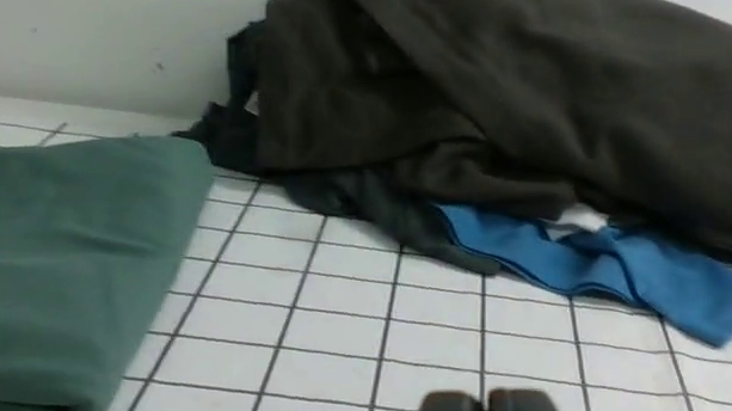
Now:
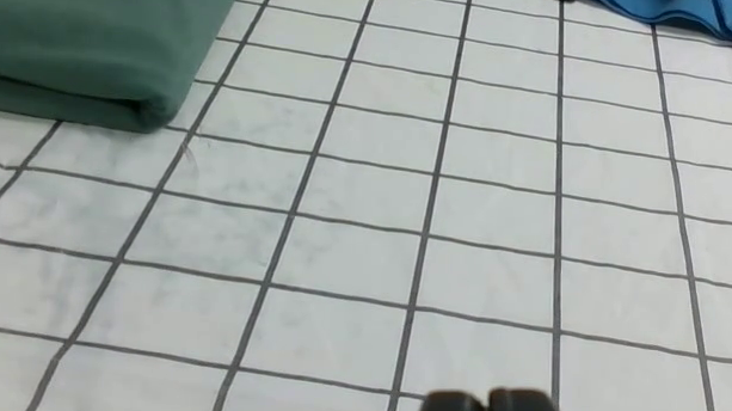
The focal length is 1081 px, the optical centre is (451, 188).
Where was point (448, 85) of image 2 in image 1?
[374, 367]
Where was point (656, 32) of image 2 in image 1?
[573, 303]
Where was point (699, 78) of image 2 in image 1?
[614, 348]
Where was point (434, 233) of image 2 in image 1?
out of view
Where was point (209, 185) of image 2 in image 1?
out of view
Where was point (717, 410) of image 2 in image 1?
out of view
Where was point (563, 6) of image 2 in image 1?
[484, 281]
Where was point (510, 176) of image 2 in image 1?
out of view
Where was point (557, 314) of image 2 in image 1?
out of view
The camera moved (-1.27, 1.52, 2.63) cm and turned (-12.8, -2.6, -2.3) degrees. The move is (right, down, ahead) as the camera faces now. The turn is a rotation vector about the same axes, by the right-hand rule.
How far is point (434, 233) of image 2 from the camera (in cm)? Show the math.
Same point in image 1: out of view, so can't triangulate
Estimated depth ≈ 38.3 cm
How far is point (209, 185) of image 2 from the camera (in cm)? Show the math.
Same point in image 1: out of view, so can't triangulate
Estimated depth ≈ 38.9 cm
